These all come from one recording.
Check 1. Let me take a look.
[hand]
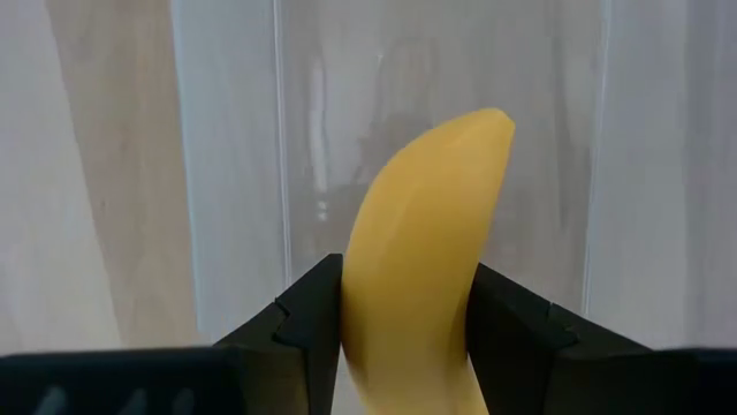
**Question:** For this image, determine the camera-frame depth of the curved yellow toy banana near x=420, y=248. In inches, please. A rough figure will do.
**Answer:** Roughly 3 inches

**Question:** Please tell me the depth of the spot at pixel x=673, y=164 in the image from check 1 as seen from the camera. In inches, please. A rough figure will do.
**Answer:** Roughly 5 inches

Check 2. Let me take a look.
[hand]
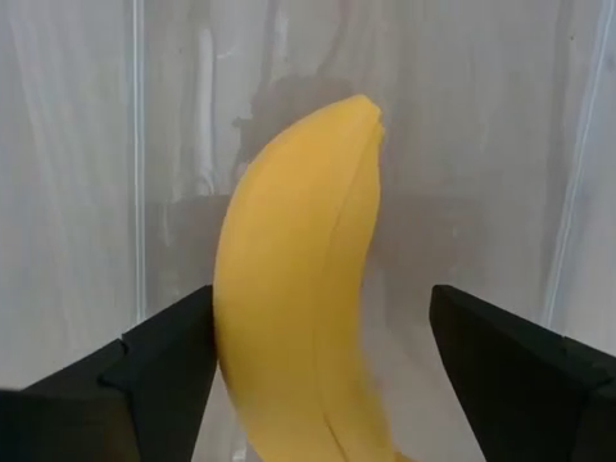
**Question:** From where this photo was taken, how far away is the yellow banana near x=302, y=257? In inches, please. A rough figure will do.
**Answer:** Roughly 3 inches

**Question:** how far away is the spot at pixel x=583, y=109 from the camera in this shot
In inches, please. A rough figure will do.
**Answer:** Roughly 4 inches

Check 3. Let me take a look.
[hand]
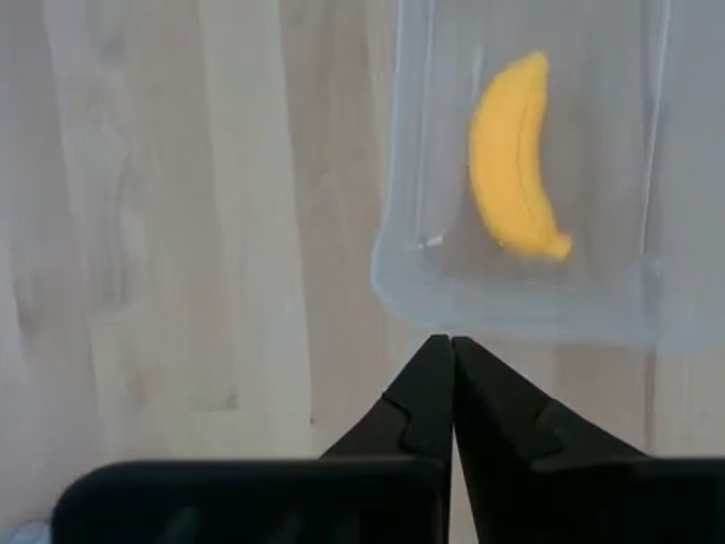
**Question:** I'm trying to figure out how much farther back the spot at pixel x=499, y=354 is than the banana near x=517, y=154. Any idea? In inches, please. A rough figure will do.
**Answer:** Roughly 2 inches

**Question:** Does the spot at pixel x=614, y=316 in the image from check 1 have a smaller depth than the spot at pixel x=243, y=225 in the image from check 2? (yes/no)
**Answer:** No

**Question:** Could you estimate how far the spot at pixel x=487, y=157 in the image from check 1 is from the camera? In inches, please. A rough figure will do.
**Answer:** Roughly 3 inches

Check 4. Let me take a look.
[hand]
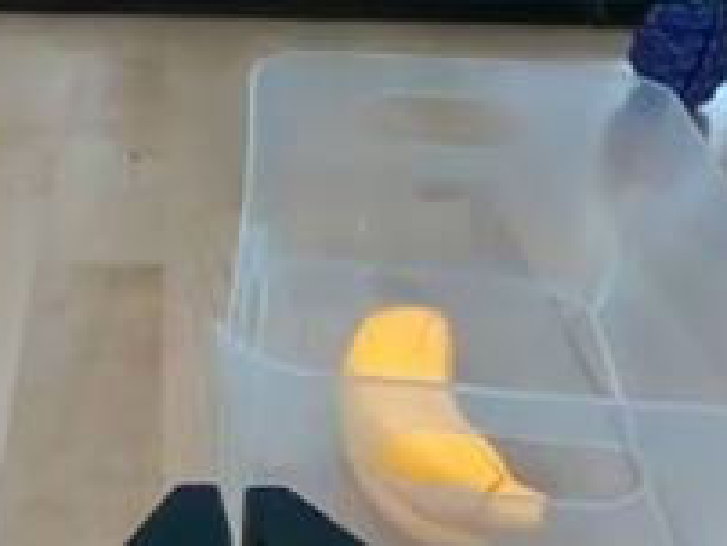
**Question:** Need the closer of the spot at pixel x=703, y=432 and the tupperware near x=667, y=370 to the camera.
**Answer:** The spot at pixel x=703, y=432

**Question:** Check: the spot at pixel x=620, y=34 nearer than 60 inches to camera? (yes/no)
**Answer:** Yes

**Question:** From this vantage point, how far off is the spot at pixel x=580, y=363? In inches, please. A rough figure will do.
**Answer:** Roughly 16 inches

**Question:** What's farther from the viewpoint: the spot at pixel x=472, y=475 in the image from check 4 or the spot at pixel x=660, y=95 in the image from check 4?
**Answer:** The spot at pixel x=660, y=95 in the image from check 4

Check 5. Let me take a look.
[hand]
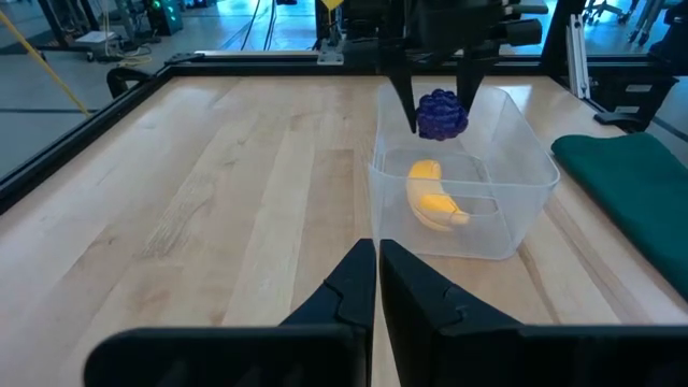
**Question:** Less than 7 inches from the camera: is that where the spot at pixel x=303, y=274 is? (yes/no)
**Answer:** No

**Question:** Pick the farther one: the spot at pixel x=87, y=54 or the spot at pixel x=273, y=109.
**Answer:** The spot at pixel x=87, y=54

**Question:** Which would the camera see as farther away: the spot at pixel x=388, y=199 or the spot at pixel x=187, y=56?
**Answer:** The spot at pixel x=187, y=56

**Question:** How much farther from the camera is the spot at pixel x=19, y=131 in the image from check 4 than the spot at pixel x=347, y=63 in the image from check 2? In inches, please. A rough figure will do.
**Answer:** 16 inches

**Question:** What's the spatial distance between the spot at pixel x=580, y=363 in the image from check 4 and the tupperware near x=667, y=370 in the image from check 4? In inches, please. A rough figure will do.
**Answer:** Roughly 2 inches

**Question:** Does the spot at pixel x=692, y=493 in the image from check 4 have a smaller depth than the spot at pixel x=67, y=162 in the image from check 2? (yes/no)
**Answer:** No

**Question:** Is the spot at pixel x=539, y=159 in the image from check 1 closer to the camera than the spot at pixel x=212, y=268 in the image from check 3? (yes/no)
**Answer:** Yes

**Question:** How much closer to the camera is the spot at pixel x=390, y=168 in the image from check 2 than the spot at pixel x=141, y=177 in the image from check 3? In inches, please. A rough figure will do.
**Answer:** 7 inches

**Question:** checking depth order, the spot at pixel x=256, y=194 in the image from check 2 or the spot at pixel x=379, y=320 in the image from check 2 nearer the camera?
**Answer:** The spot at pixel x=256, y=194 in the image from check 2

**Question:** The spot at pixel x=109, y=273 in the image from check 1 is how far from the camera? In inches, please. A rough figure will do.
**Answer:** Roughly 6 inches

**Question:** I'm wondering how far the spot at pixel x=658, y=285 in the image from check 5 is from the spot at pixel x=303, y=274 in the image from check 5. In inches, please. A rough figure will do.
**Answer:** Roughly 11 inches

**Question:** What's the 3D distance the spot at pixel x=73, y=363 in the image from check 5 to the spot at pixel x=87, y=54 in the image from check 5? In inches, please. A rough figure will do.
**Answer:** Roughly 181 inches

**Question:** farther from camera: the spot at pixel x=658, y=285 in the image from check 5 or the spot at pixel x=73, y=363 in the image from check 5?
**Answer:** The spot at pixel x=658, y=285 in the image from check 5

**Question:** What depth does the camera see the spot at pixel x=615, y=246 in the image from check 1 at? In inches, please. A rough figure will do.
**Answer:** Roughly 5 inches

